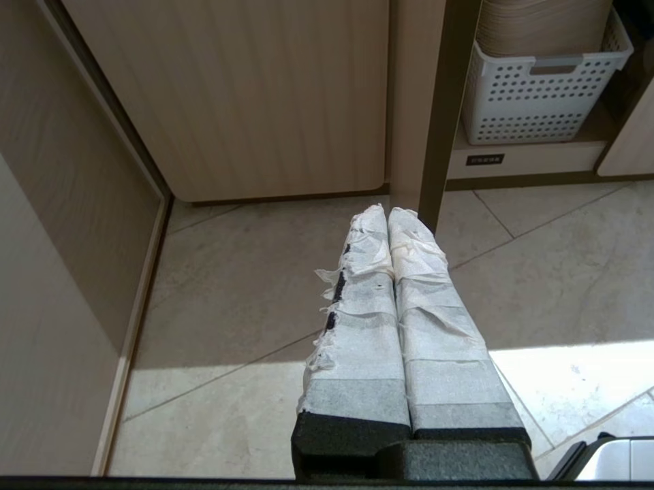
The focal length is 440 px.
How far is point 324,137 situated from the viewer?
773mm

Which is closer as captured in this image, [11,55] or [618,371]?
[11,55]

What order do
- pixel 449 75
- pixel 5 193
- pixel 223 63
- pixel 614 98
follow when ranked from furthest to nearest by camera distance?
pixel 614 98 > pixel 223 63 > pixel 5 193 > pixel 449 75

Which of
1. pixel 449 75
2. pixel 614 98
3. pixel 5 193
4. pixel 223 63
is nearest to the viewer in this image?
pixel 449 75

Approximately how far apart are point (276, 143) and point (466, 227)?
16.20 inches

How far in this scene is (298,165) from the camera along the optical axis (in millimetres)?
833

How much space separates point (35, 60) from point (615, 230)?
39.60 inches

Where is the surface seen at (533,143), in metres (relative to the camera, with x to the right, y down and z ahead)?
(0.432, -0.214, 0.904)

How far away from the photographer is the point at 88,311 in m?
0.666

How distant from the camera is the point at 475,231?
0.878m

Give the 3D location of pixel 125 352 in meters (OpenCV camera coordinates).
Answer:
(-0.337, 0.180, 0.752)

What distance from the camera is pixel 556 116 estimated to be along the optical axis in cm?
83.6

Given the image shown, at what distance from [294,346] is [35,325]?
0.379 m

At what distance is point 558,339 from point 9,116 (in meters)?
0.855

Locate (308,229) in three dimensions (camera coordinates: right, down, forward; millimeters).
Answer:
(-36, -33, 913)

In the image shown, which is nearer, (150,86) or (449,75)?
(449,75)

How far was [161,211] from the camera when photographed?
36.67 inches

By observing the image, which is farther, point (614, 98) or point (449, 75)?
point (614, 98)

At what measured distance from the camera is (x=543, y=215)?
884 mm

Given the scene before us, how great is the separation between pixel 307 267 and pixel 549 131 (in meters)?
0.557

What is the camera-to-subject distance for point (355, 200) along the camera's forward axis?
0.943 m

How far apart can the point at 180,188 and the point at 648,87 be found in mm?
843

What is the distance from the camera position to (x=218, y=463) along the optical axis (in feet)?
2.211
